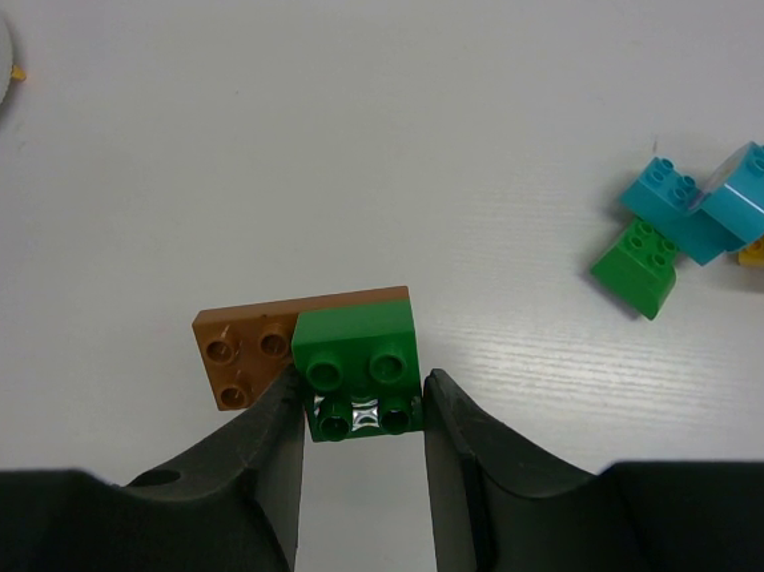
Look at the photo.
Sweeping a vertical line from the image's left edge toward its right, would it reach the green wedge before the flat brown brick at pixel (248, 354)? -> no
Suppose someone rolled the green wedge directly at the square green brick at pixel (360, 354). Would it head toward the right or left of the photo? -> left
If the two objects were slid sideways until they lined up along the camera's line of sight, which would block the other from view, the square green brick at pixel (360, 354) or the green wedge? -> the square green brick
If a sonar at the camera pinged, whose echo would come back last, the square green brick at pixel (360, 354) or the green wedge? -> the green wedge
